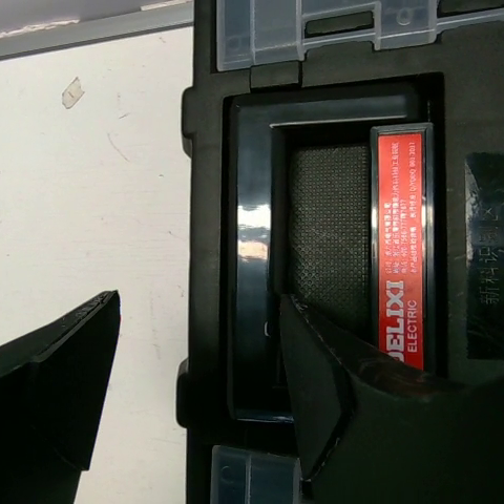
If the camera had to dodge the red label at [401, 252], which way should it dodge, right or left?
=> left
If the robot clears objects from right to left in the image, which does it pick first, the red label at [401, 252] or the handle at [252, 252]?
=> the red label
